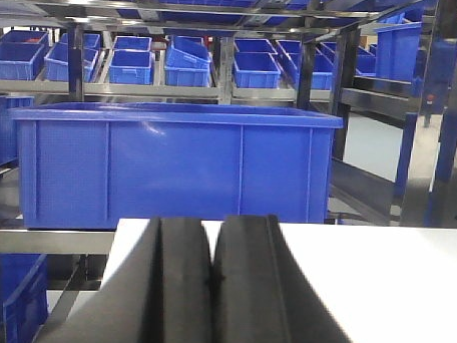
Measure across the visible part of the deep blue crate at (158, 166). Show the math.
Real size ≈ 44.1 cm
Endpoints: (20, 166), (331, 166)
Size in the image = 331 − 20 = 311 px
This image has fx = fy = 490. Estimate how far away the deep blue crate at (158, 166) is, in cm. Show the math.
Depth = focal length × real size ÷ size in the image = 490 × 44.1 ÷ 311 = 69.5 cm
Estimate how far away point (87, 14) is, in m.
1.073
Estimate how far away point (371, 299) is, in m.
0.498
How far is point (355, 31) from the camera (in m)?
1.291
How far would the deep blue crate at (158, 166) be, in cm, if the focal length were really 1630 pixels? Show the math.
Depth = focal length × real size ÷ size in the image = 1630 × 44.1 ÷ 311 = 231.1 cm
